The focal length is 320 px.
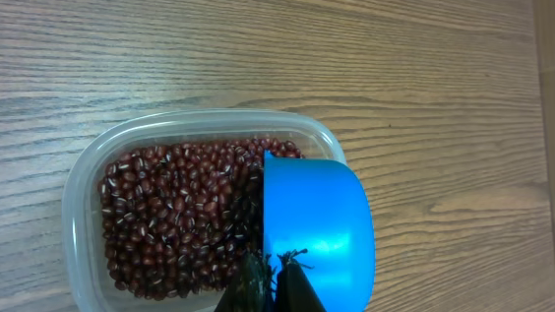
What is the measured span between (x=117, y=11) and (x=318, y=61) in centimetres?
16.4

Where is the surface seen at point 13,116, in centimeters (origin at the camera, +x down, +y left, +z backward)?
(-2.4, 16.0, -19.1)

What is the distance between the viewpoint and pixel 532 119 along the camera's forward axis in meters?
0.449

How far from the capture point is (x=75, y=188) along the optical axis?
0.143 metres

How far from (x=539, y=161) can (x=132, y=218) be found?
53.4 centimetres

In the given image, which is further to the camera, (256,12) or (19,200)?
(256,12)

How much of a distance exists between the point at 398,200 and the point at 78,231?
282 millimetres

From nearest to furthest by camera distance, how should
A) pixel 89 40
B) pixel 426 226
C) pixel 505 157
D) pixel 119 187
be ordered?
pixel 119 187
pixel 89 40
pixel 426 226
pixel 505 157

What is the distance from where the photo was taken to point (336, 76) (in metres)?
0.298

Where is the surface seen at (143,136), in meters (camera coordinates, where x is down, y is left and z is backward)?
(-0.010, 0.067, -0.158)

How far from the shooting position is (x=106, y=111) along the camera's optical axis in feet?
0.700

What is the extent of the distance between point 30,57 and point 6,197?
0.086 metres

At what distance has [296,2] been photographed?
283 millimetres

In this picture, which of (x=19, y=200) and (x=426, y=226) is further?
(x=426, y=226)

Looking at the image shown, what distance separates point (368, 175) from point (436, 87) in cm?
14.3

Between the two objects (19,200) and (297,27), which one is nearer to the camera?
(19,200)

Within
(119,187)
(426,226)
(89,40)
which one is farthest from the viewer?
(426,226)

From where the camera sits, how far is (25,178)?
0.193 m

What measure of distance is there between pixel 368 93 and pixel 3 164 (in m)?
0.291

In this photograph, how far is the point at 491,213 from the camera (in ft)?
1.301

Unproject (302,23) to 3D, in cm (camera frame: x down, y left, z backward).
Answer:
(-11.9, -2.3, -28.5)

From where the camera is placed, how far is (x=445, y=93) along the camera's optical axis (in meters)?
0.366

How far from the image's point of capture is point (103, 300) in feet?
0.486
